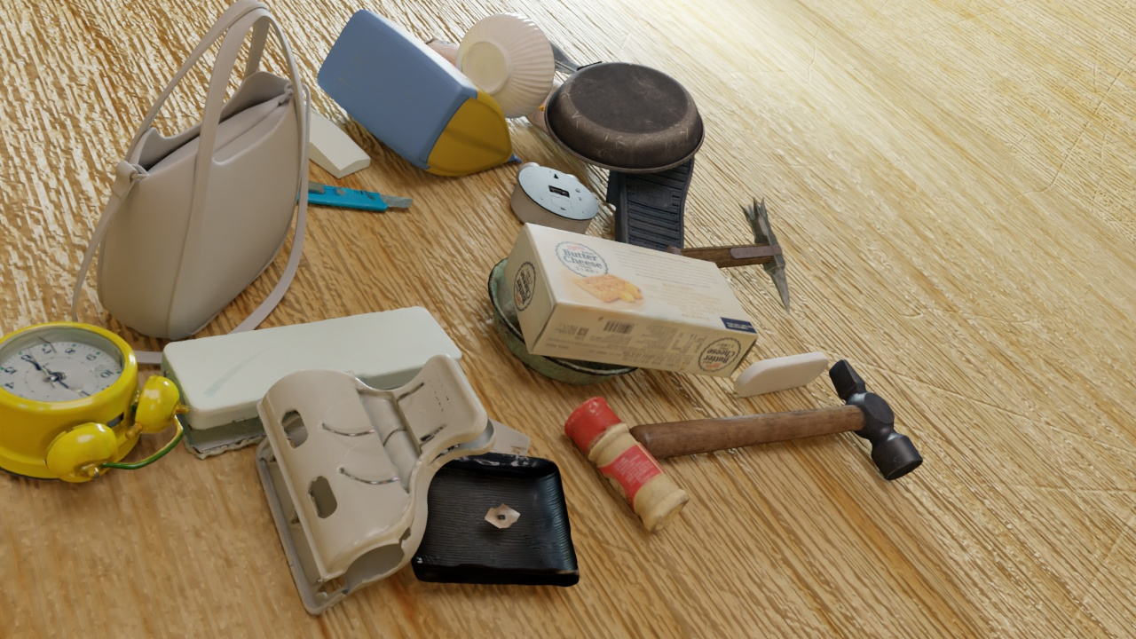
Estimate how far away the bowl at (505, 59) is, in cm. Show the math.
Opposite edges: (473, 25), (546, 99)
Actual size across the line of sight: about 11.7 cm
Size in the image = sqrt((546 - 473)^2 + (99 - 25)^2) = 104 px
Focal length: about 810 px
Distance from the camera = focal length * actual size / size in the image = 810 * 11.7 / 104 = 91.1 cm
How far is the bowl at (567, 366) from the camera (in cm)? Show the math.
Opposite edges: (494, 265), (625, 374)
Actual size across the line of sight: about 15.3 cm
Size in the image = sqrt((625 - 494)^2 + (374 - 265)^2) = 170 px
Distance from the camera = focal length * actual size / size in the image = 810 * 15.3 / 170 = 72.9 cm
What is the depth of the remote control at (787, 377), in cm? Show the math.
Opposite edges: (734, 382), (828, 365)
Actual size across the line of sight: about 9.7 cm
Size in the image = sqrt((828 - 734)^2 + (382 - 365)^2) = 96 px
Distance from the camera = focal length * actual size / size in the image = 810 * 9.7 / 96 = 81.8 cm
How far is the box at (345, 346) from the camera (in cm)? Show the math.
Opposite edges: (179, 417), (449, 336)
Actual size across the line of sight: about 19.7 cm
Size in the image = sqrt((449 - 179)^2 + (417 - 336)^2) = 282 px
Distance from the camera = focal length * actual size / size in the image = 810 * 19.7 / 282 = 56.6 cm
